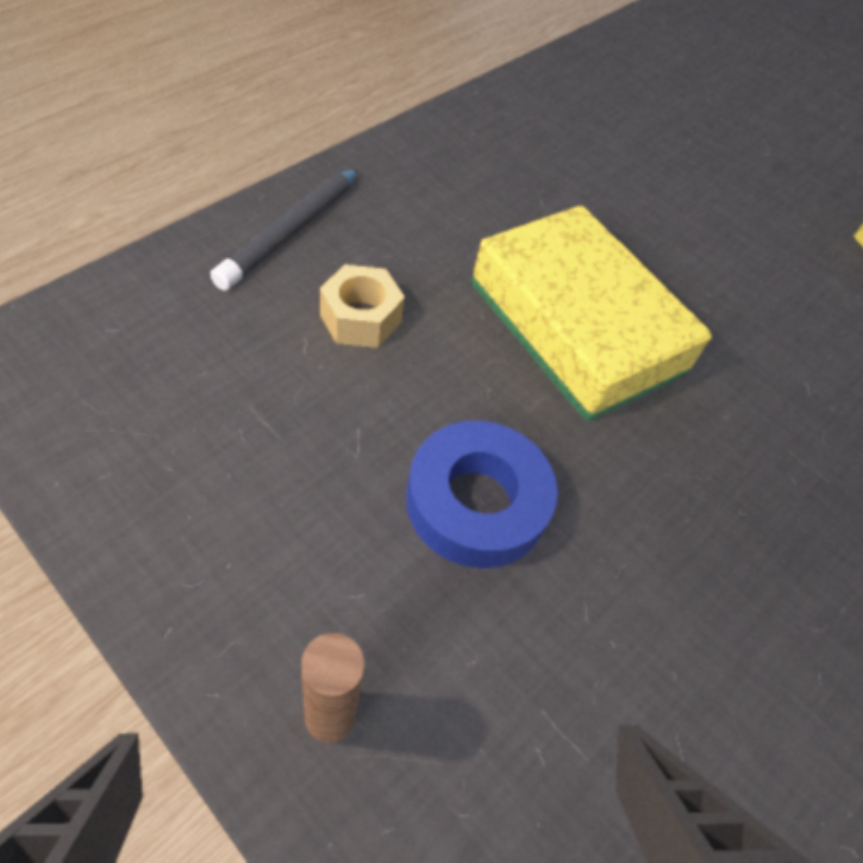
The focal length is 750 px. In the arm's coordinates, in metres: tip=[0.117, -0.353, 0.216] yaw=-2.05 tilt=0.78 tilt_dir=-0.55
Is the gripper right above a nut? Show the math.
Nut: pixel (362, 291)
Spot straight below the gripper: (352, 838)
Error right in the image ≈ 0.001 m
Error up in the image ≈ 0.262 m
Image right, in the arm's axes = (cos(yaw), sin(yaw)) = (cos(-2.05), sin(-2.05)) = (-0.461, -0.887)
Image up, in the arm's axes = (-sin(yaw), cos(yaw)) = (0.887, -0.461)
Move = error right * image right + error up * image up = 0.001 * (-0.461, -0.887) + 0.262 * (0.887, -0.461) = (0.232, -0.122) m
Goal = tip + move = (0.117, -0.353) + (0.232, -0.122) = (0.349, -0.475) m
Length of the move = sqrt(0.232^2 + (-0.122)^2) = 0.262 m
Lined up (within 0.02 m)? 0.262 >= 0.02, so no
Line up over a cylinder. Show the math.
Cylinder: pixel (330, 686)
Spot straight below the gripper: (352, 838)
Error right in the image ≈ -0.010 m
Error up in the image ≈ 0.035 m
Image right, in the arm's axes = (cos(yaw), sin(yaw)) = (cos(-2.05), sin(-2.05)) = (-0.461, -0.887)
Image up, in the arm's axes = (-sin(yaw), cos(yaw)) = (0.887, -0.461)
Move = error right * image right + error up * image up = -0.010 * (-0.461, -0.887) + 0.035 * (0.887, -0.461) = (0.036, -0.007) m
Goal = tip + move = (0.117, -0.353) + (0.036, -0.007) = (0.153, -0.360) m
Length of the move = sqrt(0.036^2 + (-0.007)^2) = 0.037 m
Lined up already (within 0.02 m)? 0.037 >= 0.02, so no
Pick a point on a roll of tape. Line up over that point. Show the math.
Roll of tape: pixel (495, 462)
Spot straight below the gripper: (352, 838)
Error right in the image ≈ 0.064 m
Error up in the image ≈ 0.152 m
Image right, in the arm's axes = (cos(yaw), sin(yaw)) = (cos(-2.05), sin(-2.05)) = (-0.461, -0.887)
Image up, in the arm's axes = (-sin(yaw), cos(yaw)) = (0.887, -0.461)
Move = error right * image right + error up * image up = 0.064 * (-0.461, -0.887) + 0.152 * (0.887, -0.461) = (0.105, -0.127) m
Goal = tip + move = (0.117, -0.353) + (0.105, -0.127) = (0.222, -0.480) m
Length of the move = sqrt(0.105^2 + (-0.127)^2) = 0.165 m
Lined up already (within 0.02 m)? 0.165 >= 0.02, so no
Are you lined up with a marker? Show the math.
Marker: pixel (280, 230)
Spot straight below the gripper: (352, 838)
Error right in the image ≈ -0.046 m
Error up in the image ≈ 0.304 m
Image right, in the arm's axes = (cos(yaw), sin(yaw)) = (cos(-2.05), sin(-2.05)) = (-0.461, -0.887)
Image up, in the arm's axes = (-sin(yaw), cos(yaw)) = (0.887, -0.461)
Move = error right * image right + error up * image up = -0.046 * (-0.461, -0.887) + 0.304 * (0.887, -0.461) = (0.291, -0.099) m
Goal = tip + move = (0.117, -0.353) + (0.291, -0.099) = (0.408, -0.452) m
Length of the move = sqrt(0.291^2 + (-0.099)^2) = 0.307 m
Lined up (within 0.02 m)? 0.307 >= 0.02, so no
